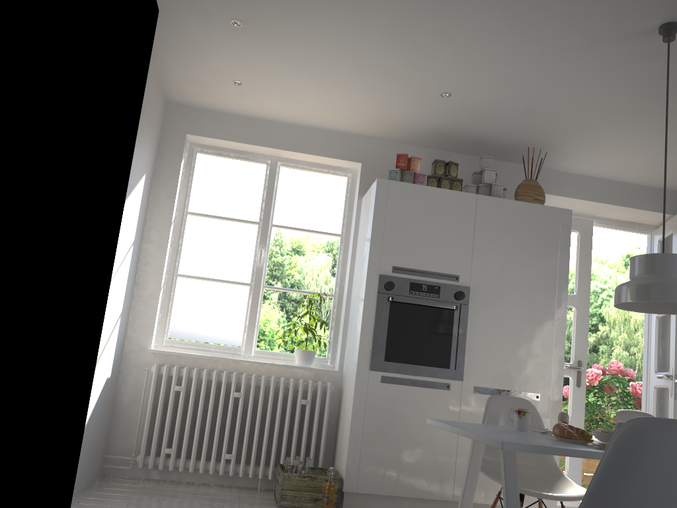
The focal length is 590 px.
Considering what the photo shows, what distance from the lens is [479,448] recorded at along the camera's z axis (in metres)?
2.44

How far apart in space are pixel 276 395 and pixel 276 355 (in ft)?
1.05

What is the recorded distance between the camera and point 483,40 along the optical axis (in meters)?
2.99

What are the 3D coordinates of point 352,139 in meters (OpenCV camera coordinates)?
(0.11, -1.02, 4.38)

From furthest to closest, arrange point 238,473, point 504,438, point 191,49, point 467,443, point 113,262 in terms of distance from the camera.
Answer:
point 238,473 → point 467,443 → point 191,49 → point 113,262 → point 504,438

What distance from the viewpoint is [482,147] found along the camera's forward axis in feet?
14.2

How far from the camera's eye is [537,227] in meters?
3.96

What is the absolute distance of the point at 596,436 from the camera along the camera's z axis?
2401 millimetres

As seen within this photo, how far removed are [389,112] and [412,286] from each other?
3.90 ft

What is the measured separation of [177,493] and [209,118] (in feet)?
8.36

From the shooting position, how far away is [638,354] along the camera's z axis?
13034 mm

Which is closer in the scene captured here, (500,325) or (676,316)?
(500,325)

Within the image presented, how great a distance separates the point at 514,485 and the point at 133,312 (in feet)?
9.14

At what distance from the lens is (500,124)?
3.93m

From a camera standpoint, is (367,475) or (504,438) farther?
(367,475)

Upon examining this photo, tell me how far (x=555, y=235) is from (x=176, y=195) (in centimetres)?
264

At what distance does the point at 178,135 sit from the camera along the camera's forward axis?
13.7ft

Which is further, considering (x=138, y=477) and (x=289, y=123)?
(x=289, y=123)

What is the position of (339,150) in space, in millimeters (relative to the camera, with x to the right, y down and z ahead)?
(7, -939, 4353)

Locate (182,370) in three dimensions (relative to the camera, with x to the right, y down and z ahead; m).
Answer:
(-1.03, 0.61, 3.86)

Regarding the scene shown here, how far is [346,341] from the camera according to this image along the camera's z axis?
415cm

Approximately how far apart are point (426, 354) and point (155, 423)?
5.86 ft

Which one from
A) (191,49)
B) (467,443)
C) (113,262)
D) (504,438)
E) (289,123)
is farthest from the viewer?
(289,123)
